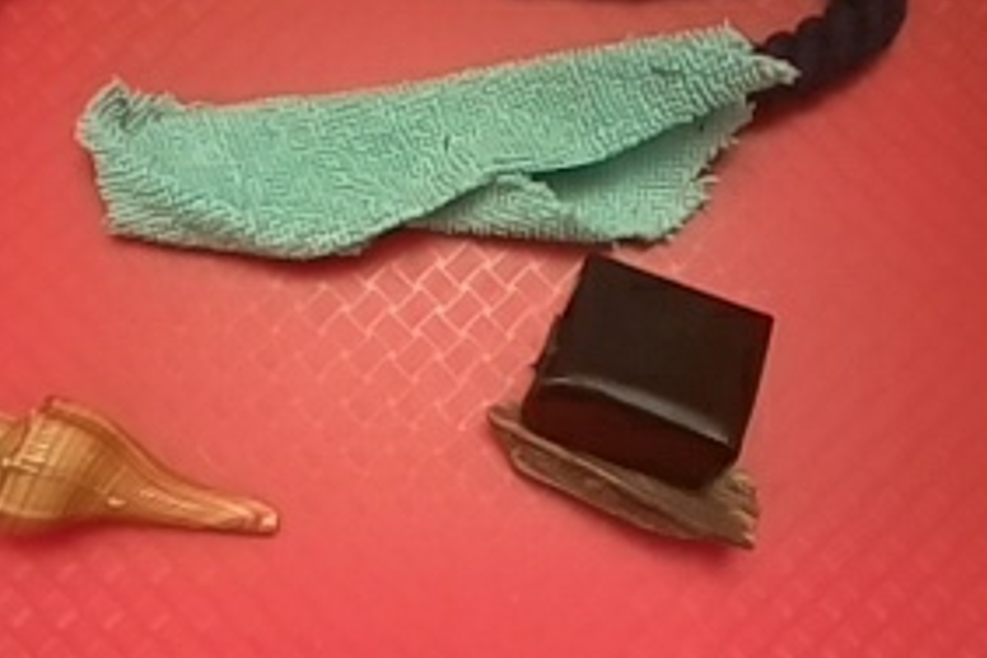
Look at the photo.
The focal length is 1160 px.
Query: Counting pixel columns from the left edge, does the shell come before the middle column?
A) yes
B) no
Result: A
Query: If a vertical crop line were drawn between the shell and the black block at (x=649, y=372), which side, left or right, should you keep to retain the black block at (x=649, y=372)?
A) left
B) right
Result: B
